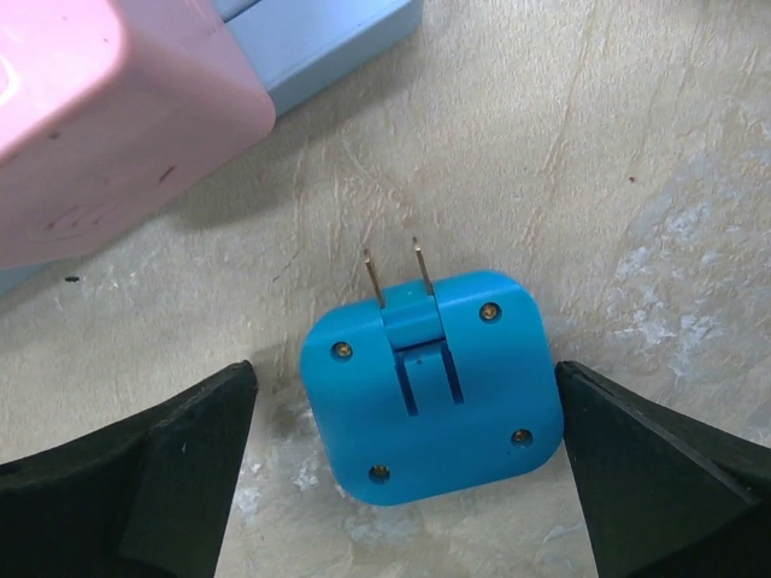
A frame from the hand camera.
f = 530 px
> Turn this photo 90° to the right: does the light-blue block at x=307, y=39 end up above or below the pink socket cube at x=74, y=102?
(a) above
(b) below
(b)
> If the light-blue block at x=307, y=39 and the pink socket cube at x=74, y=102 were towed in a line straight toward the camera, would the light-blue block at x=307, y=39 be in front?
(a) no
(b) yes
(a)
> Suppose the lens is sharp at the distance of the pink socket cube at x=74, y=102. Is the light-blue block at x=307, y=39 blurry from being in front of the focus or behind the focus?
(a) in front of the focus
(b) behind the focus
(b)
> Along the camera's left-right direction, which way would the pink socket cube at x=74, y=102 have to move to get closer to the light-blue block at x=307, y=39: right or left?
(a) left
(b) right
(b)
